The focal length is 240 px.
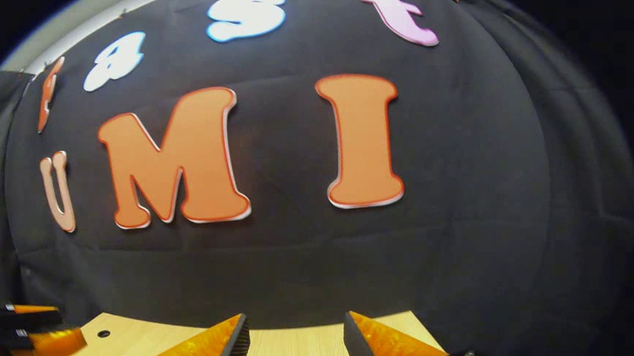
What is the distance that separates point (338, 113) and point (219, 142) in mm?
237

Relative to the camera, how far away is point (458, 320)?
0.533m

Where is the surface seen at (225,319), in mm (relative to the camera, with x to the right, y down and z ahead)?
(-237, 422, 472)

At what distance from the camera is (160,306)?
1.467 feet

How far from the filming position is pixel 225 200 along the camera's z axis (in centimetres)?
43.1

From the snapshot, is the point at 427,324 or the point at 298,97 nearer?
the point at 298,97

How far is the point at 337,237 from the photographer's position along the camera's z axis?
1.520 feet

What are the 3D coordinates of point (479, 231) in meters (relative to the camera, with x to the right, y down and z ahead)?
(0.444, 0.133, 0.496)

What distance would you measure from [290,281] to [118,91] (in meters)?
0.690

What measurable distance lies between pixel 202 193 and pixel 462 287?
756mm

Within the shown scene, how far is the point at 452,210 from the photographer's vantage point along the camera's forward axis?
481 millimetres

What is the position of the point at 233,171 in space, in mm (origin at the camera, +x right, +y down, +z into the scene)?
(-161, -18, 428)

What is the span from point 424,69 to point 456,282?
2.065 feet

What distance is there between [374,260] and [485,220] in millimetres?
340

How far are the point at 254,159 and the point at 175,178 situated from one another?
174 millimetres

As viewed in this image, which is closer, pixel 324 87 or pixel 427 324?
pixel 324 87

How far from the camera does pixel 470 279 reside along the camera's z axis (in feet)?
1.700

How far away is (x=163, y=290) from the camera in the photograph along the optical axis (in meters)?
0.443

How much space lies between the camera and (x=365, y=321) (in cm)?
11.5

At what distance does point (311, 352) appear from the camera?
0.398 m

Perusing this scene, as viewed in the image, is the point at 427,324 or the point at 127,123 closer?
the point at 127,123
